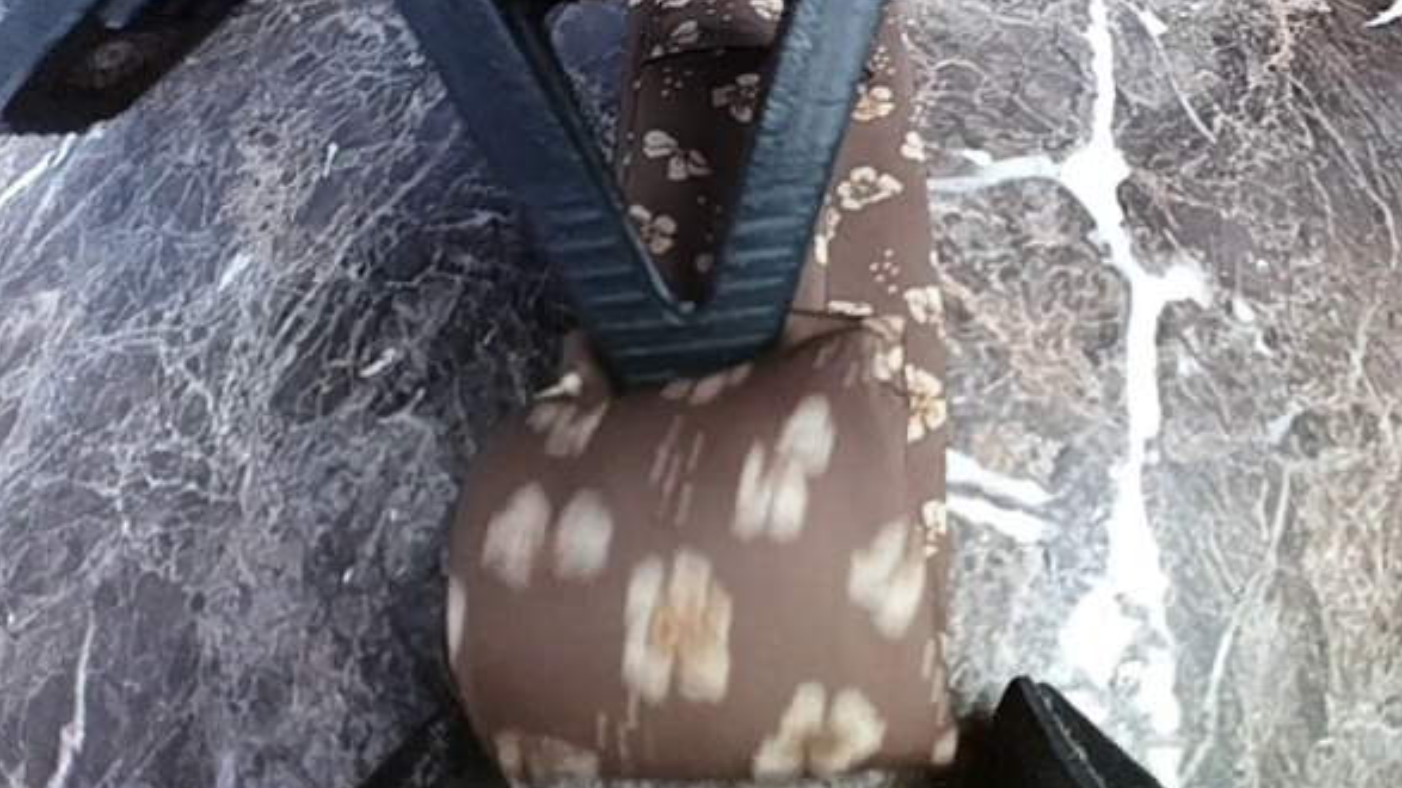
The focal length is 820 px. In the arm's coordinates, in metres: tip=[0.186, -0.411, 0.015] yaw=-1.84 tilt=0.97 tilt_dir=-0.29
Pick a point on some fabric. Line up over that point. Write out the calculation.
Fabric: pixel (698, 593)
Spot straight below the gripper: (753, 738)
Offset right in the image ≈ -0.007 m
Offset up in the image ≈ 0.014 m
Image right, in the arm's axes = (cos(yaw), sin(yaw)) = (cos(-1.84), sin(-1.84)) = (-0.266, -0.964)
Image up, in the arm's axes = (-sin(yaw), cos(yaw)) = (0.964, -0.266)
Move = offset right × image right + offset up × image up = -0.007 × (-0.266, -0.964) + 0.014 × (0.964, -0.266) = (0.015, 0.003) m
New position = tip + move = (0.186, -0.411) + (0.015, 0.003) = (0.201, -0.408) m
Distance to move = √(0.015² + 0.003²) = 0.015 m
Lined up before the move (within 0.02 m)? 0.015 < 0.02, so yes
